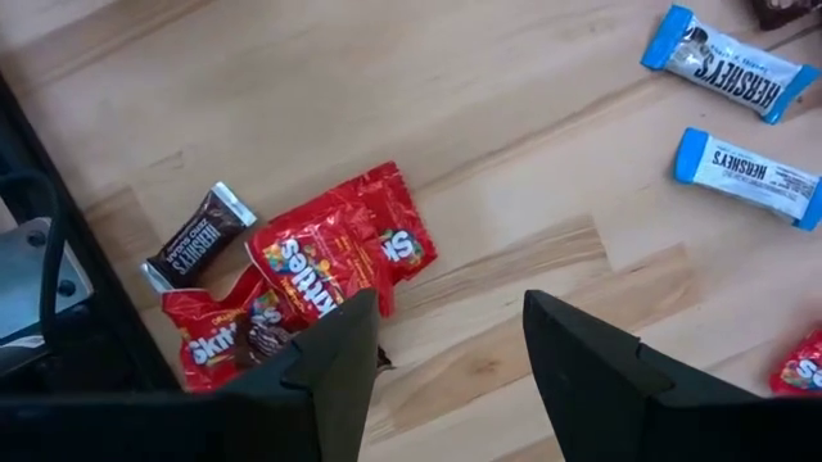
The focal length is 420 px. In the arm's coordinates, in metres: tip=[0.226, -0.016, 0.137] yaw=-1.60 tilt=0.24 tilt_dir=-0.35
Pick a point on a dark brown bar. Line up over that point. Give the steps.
Dark brown bar: pixel (201, 234)
Where the gripper would land: (415, 238)
Error right in the image ≈ -0.123 m
Error up in the image ≈ 0.004 m
Image right, in the arm's axes = (cos(yaw), sin(yaw)) = (cos(-1.60), sin(-1.60)) = (-0.029, -1.000)
Image up, in the arm's axes = (-sin(yaw), cos(yaw)) = (1.000, -0.029)
Move = error right × image right + error up × image up = -0.123 × (-0.029, -1.000) + 0.004 × (1.000, -0.029) = (0.008, 0.123) m
Target = tip + move = (0.226, -0.016) + (0.008, 0.123) = (0.234, 0.107) m
Distance to move = √(0.008² + 0.123²) = 0.123 m
Lined up before the move (within 0.02 m)? 0.123 ≥ 0.02, so no
